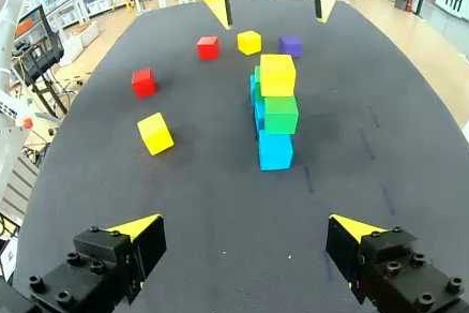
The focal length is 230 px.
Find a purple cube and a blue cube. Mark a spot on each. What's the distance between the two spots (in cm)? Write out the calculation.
Purple cube: at (288, 44), depth ≈ 34.3 cm
Blue cube: at (274, 146), depth ≈ 21.3 cm
Difference in the image plane ≈ 16.5 cm
Depth difference = 34.3 - 21.3 = 13.0 cm
Straight-line distance = √(difference in the image plane² + depth difference²) = √(16.5² + 13.0²) = 21.0 cm
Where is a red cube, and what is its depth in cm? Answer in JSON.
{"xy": [144, 83], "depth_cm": 29.6}
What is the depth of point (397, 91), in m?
0.314
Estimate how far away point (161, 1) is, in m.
2.306
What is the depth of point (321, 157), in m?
0.240
